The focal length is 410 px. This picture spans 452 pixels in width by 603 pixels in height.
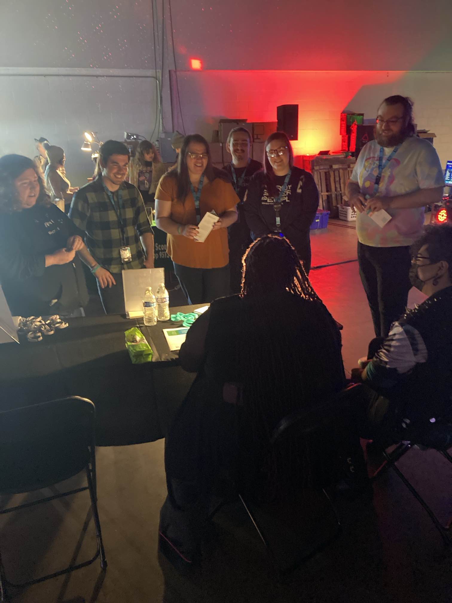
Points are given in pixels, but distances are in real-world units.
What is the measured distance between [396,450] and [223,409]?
0.85m

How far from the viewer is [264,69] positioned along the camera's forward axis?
7.12 metres

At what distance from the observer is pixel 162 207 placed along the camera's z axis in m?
2.53

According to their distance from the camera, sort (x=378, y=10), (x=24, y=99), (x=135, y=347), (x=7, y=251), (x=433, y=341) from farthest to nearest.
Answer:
(x=24, y=99) → (x=378, y=10) → (x=7, y=251) → (x=135, y=347) → (x=433, y=341)

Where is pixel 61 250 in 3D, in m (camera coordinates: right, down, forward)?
(-0.91, -0.28, 2.24)

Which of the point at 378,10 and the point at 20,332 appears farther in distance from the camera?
the point at 378,10

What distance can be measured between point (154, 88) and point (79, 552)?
23.2 feet

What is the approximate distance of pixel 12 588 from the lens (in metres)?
1.43

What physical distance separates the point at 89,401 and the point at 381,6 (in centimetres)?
637

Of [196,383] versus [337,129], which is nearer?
[196,383]

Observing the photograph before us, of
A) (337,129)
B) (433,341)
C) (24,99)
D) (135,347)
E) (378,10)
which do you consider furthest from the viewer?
(337,129)

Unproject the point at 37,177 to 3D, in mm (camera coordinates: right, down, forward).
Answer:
(-1006, -664, 2166)

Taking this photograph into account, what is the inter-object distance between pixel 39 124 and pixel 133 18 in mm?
2453

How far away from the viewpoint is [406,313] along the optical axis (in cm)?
150

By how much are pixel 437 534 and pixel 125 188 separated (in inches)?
93.5

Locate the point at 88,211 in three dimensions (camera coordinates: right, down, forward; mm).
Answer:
(-829, -547, 2451)

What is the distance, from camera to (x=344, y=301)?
3.92m

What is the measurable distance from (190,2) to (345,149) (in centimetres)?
443

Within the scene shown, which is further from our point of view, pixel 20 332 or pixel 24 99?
pixel 24 99

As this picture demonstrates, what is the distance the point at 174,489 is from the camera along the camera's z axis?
1470 millimetres

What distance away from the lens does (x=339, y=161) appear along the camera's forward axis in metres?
7.89

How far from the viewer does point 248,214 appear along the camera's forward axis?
294 centimetres

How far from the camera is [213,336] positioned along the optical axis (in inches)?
47.5
